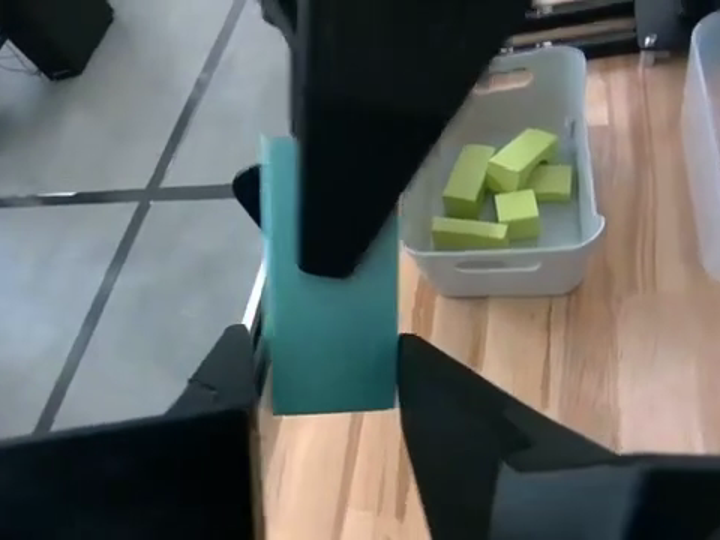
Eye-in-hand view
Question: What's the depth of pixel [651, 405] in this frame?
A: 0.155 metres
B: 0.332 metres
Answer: B

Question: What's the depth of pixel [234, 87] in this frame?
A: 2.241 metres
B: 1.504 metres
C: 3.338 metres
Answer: A

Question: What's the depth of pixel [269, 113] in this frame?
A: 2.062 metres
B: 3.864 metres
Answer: A

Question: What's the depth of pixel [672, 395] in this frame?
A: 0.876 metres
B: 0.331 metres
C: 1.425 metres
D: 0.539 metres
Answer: B

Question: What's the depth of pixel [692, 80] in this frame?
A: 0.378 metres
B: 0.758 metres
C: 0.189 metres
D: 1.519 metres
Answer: A

